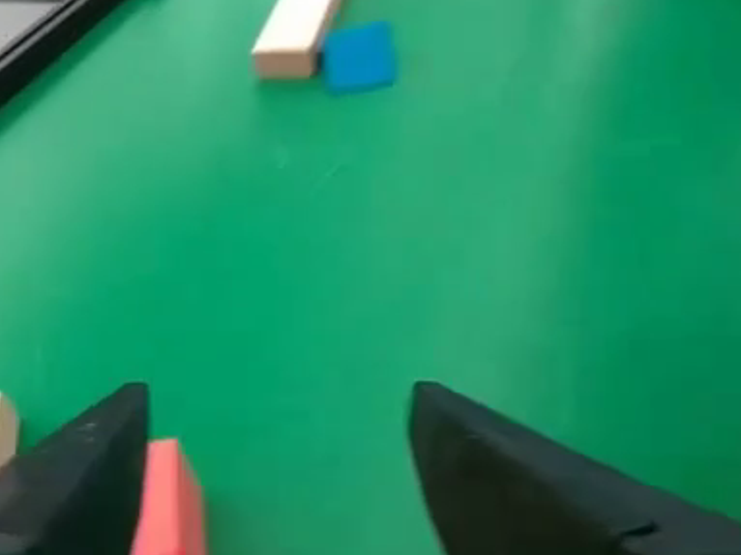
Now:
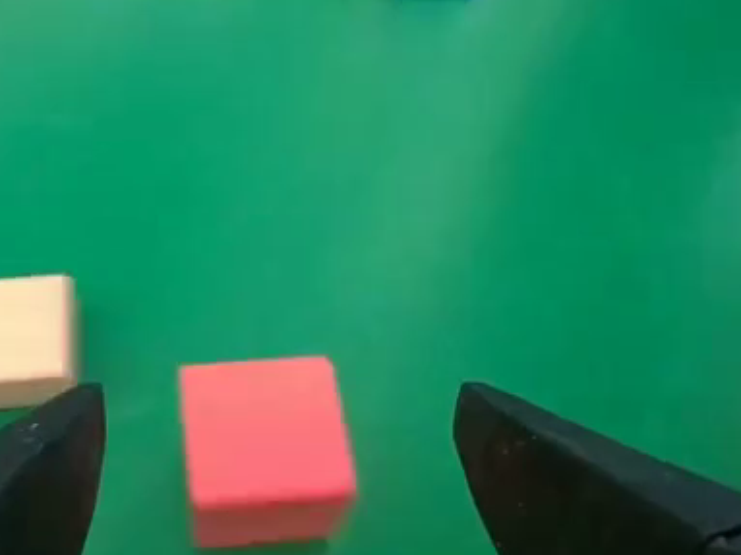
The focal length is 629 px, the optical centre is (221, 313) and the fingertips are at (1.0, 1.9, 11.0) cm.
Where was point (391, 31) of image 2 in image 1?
[329, 126]
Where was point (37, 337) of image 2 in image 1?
out of view
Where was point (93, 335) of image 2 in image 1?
[37, 437]
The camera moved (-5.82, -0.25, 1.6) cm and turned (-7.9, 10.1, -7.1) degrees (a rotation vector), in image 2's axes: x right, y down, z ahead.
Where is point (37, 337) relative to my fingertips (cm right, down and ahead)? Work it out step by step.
In image 1: out of view, so can't triangulate
Estimated depth: about 14.7 cm
Right of the camera = (x - centre x) * depth / focal length = (37 - 221) * 14.7 / 629 = -4.3 cm
Down from the camera = (y - centre y) * depth / focal length = (337 - 313) * 14.7 / 629 = 0.6 cm
Offset = (right, down, depth) - fingertips = (-4.3, 0.6, 14.7) - (1.0, 1.9, 11.0) = (-5.3, -1.3, 3.7) cm
Would closing now pinch that exact spot? no
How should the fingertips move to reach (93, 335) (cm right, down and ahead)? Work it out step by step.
In image 1: (37, 437)
Lens distortion: small
Without the rotation = (37, 437) rotated by (7.9, -10.1, 7.1) degrees = (-97, 322)
Shift in x = -97 - 93 = -190 px
Pixels from centre = -97 - 221 = -318 px
Depth = (focal length * move right - pixels from centre * move ahead) / shift = (629 * (-5.82) - (-318) * 1.6) / (-190) = (-3660.78 - (-508.8)) / (-190) = -3151.98 / (-190) = 16.6 cm
Right of the camera = (x - centre x) * depth / focal length = (93 - 221) * 16.6 / 629 = -3.4 cm
Down from the camera = (y - centre y) * depth / focal length = (335 - 313) * 16.6 / 629 = 0.6 cm
Offset = (right, down, depth) - fingertips = (-3.4, 0.6, 16.6) - (1.0, 1.9, 11.0) = (-4.4, -1.3, 5.6) cm
Would closing now pinch that exact spot? no
